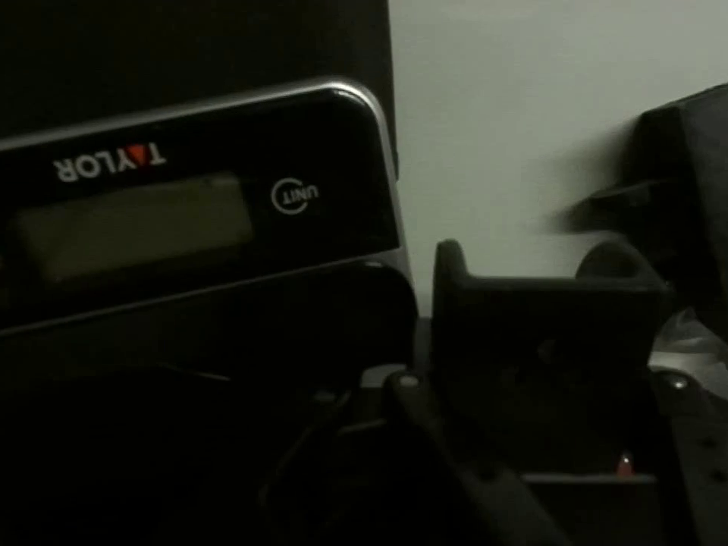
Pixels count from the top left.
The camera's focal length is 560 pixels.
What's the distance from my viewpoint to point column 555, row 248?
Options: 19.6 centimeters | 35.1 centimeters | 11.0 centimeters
19.6 centimeters
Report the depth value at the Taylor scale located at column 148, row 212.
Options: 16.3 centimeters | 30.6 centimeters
16.3 centimeters
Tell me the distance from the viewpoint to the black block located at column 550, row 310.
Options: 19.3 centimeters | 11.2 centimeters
11.2 centimeters
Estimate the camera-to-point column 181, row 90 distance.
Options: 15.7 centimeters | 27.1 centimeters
15.7 centimeters
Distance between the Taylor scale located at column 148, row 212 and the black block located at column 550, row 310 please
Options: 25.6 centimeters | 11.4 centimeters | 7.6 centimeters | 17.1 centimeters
11.4 centimeters
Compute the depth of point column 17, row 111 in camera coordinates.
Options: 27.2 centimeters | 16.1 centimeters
16.1 centimeters
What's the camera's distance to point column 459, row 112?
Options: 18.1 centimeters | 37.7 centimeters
18.1 centimeters
